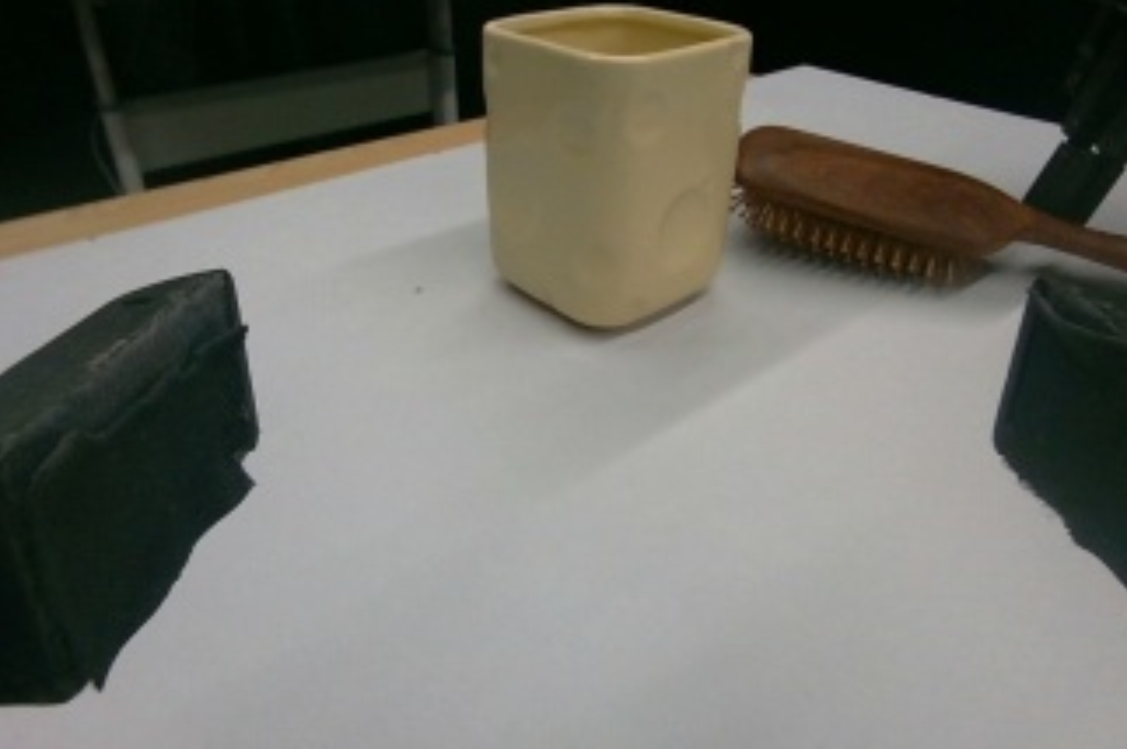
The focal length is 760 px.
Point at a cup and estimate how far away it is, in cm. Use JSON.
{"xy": [614, 78], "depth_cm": 24.7}
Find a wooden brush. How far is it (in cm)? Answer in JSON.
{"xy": [887, 215], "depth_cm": 33.4}
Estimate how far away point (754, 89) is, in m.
0.640
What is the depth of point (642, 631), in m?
0.189
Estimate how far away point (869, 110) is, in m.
0.593
